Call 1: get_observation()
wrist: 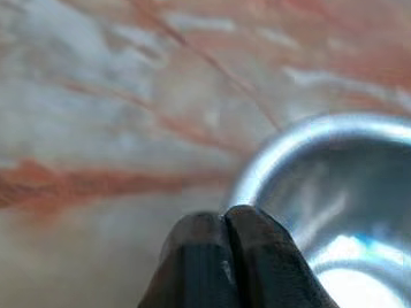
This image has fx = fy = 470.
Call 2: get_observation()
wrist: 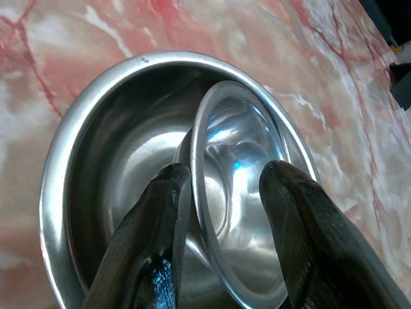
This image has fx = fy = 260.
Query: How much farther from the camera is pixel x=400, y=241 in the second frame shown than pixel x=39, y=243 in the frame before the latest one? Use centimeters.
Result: 19.8
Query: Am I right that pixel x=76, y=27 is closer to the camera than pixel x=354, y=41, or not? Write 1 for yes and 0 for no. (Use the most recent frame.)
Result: 1
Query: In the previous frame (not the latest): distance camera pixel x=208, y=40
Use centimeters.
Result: 22.9
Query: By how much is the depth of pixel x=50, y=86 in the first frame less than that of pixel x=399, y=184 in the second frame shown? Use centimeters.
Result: 21.6
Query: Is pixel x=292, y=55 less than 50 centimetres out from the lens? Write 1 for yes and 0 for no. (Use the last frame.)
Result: 1
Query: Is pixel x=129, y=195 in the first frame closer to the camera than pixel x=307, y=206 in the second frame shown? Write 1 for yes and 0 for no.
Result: 0
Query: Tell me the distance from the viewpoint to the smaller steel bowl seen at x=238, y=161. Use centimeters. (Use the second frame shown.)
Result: 16.7
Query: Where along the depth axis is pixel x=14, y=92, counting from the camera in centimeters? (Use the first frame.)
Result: 17.8
